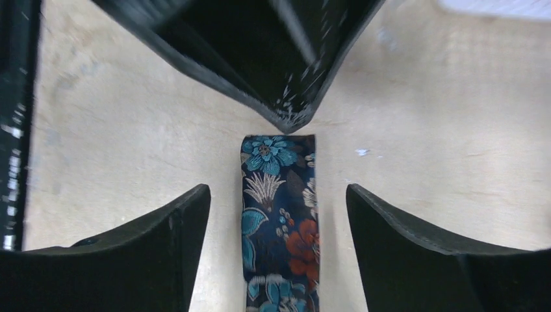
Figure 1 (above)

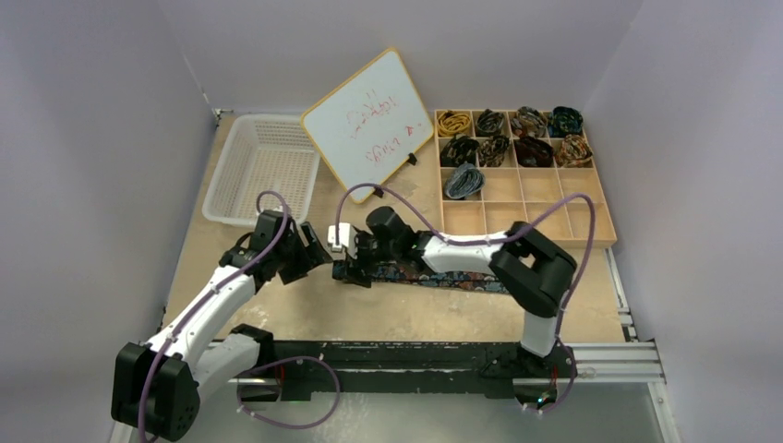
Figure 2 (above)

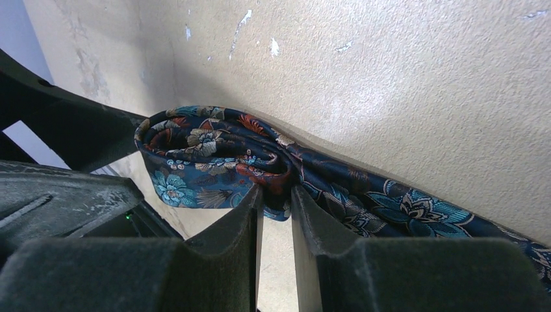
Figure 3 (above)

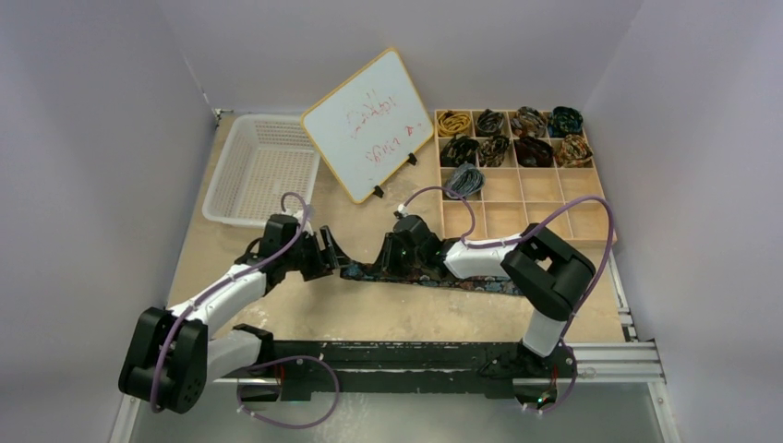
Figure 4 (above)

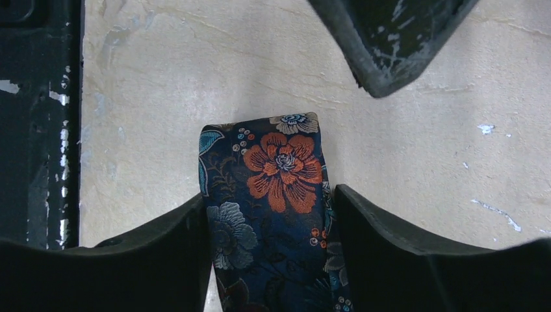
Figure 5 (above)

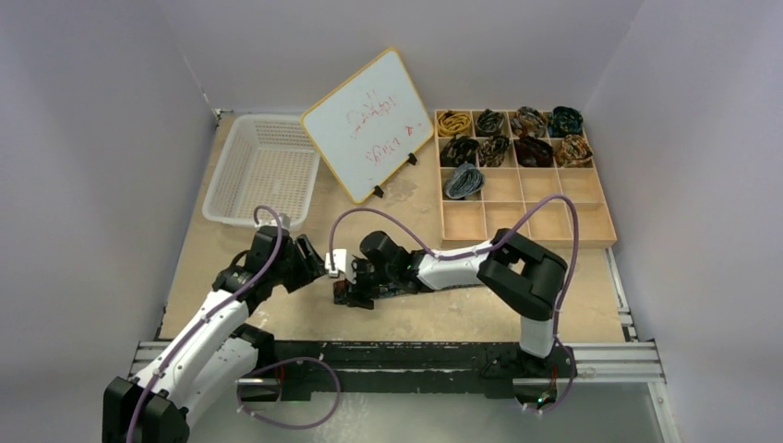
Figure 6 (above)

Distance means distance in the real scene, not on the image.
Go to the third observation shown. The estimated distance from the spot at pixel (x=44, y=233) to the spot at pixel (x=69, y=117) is 9 centimetres.
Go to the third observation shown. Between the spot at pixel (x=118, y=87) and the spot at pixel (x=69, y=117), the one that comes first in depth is the spot at pixel (x=69, y=117).
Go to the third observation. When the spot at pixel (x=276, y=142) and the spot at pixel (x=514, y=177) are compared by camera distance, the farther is the spot at pixel (x=276, y=142).
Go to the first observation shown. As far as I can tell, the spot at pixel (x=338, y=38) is 8 centimetres from the camera.
